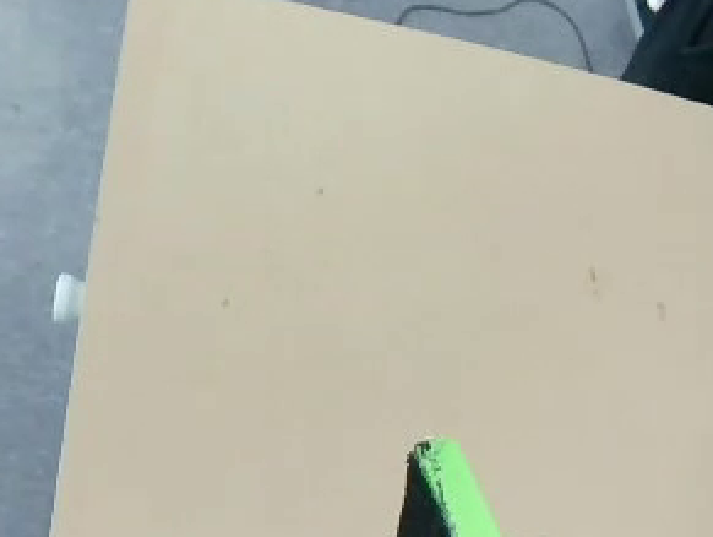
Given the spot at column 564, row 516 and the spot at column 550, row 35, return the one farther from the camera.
In terms of distance to the camera, between the spot at column 564, row 516 and the spot at column 550, row 35 the larger belongs to the spot at column 550, row 35.
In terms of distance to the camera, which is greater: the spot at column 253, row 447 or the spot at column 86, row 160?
Of the spot at column 253, row 447 and the spot at column 86, row 160, the more remote from the camera is the spot at column 86, row 160.
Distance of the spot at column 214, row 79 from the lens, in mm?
Looking through the camera, the spot at column 214, row 79 is about 537 mm away.
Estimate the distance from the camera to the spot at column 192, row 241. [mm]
Seen from the camera, the spot at column 192, row 241 lies at a depth of 488 mm.
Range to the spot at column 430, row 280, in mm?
The spot at column 430, row 280 has a depth from the camera of 529 mm.
